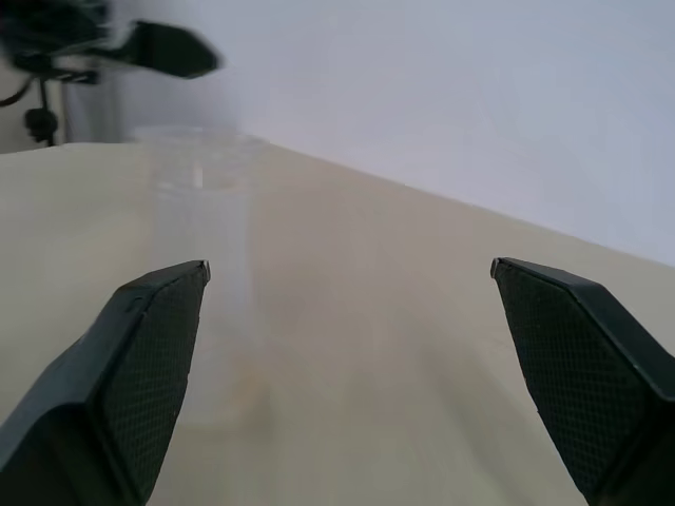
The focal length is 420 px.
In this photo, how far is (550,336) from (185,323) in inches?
2.79

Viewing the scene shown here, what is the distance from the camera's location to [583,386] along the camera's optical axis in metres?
0.07

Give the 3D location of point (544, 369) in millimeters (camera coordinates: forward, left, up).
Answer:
(78, -40, -22)

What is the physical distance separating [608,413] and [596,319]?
1.4 centimetres

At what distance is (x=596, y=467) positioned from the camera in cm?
6.5

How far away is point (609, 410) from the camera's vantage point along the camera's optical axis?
0.205 feet

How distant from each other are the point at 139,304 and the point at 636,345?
0.258ft

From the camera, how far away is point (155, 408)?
7.1 centimetres

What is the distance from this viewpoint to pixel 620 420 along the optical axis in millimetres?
61

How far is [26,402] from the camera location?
0.183 ft

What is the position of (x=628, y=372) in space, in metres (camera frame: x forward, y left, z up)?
(0.060, -0.043, -0.017)

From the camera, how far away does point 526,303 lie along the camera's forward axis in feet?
0.28

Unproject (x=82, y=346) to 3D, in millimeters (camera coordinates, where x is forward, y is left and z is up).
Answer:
(62, 37, -14)

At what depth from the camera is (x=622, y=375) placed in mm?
60

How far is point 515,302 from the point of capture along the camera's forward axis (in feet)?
0.30

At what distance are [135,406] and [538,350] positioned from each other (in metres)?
0.07
